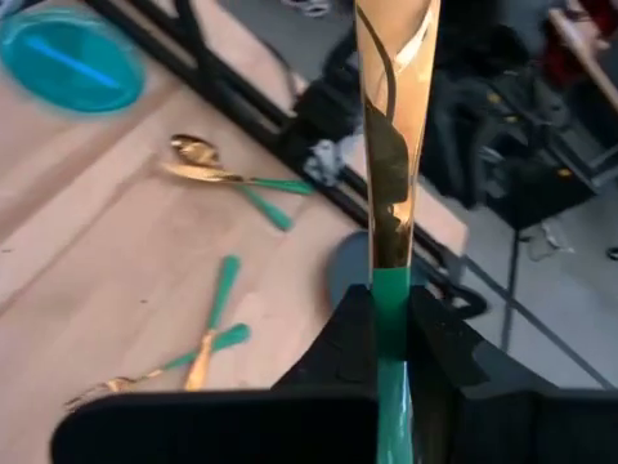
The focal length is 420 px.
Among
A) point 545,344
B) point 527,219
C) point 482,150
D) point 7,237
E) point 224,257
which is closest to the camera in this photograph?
point 482,150

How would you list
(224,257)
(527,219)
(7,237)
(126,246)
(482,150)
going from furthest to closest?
1. (527,219)
2. (224,257)
3. (126,246)
4. (7,237)
5. (482,150)

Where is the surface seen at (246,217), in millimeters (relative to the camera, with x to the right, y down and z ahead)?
(-85, -20, 586)

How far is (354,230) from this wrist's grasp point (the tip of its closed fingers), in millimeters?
578

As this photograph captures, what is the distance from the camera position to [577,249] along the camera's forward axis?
3.02 m

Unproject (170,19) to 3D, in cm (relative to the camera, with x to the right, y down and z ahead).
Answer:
(-19.9, -30.6, 62.2)

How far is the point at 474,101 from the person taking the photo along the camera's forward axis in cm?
29.9

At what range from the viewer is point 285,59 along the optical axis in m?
0.75

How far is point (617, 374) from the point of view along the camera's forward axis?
2607mm

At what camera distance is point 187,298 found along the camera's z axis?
502 millimetres

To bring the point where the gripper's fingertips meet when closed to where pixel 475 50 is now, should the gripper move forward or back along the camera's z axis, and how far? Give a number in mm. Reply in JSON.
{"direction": "forward", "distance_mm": 174}

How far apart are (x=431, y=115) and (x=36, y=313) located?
406 millimetres

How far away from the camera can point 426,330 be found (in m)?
0.08

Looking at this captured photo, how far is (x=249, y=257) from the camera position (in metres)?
0.56

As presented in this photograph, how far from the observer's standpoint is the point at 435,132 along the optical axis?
26.9 cm

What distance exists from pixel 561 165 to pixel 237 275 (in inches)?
90.11

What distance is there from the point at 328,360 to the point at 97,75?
595mm

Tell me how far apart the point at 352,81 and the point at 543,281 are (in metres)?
2.58

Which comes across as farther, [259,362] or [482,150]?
[259,362]

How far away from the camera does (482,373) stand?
0.06m

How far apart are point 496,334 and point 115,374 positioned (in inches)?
83.00

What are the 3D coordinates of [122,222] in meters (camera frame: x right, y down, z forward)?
(-0.213, -0.011, 0.499)

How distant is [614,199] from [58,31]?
183.85 inches

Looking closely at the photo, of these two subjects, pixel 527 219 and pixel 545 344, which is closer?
pixel 545 344

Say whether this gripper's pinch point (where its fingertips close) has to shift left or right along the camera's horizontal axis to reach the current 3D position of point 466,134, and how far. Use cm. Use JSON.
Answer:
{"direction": "right", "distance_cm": 9.7}

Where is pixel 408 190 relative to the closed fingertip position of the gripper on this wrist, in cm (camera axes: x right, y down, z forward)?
(0.1, -2.8, -2.0)
